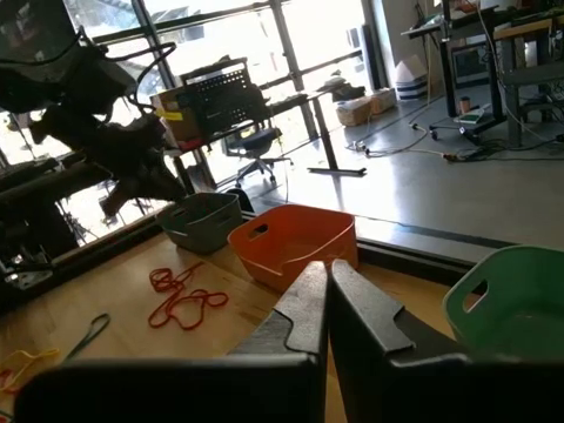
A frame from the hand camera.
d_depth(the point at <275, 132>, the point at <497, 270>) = 3.264 m
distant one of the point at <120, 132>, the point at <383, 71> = The point at <383, 71>
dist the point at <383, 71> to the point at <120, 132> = 5.197 m
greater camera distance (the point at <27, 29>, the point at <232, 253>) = The point at <27, 29>
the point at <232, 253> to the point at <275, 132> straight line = 3.074 m
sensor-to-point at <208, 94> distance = 2.373 m
